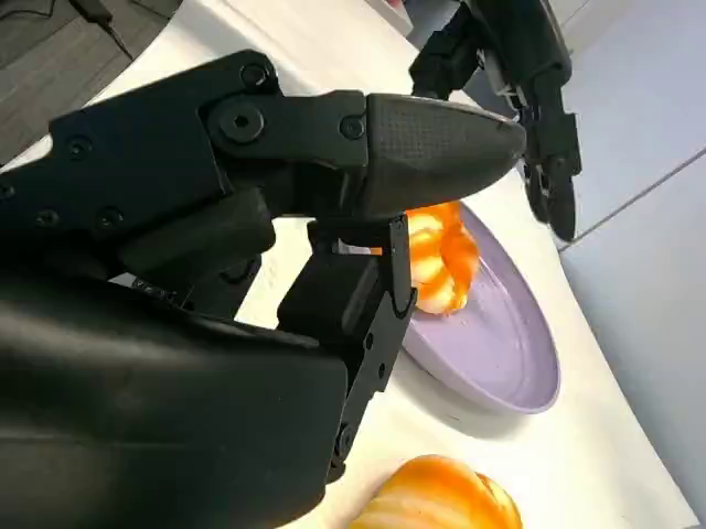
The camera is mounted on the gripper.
estimated depth of the spot at pixel (451, 249) ... 28cm.
